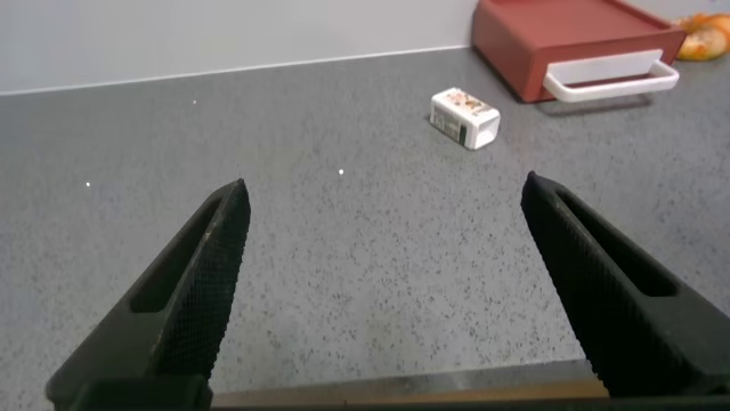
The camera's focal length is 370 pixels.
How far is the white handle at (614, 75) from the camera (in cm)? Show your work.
True span: about 15.8 cm
Opposite edges: (543, 85), (673, 68)
Span in pixels = sqrt((673 - 543)^2 + (85 - 68)^2) = 131 px
Depth = focal length * true span / span in pixels = 370 * 15.8 / 131 = 44.6 cm
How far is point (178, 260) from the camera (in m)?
0.089
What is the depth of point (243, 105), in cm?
57.3
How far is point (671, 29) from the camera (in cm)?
46.0
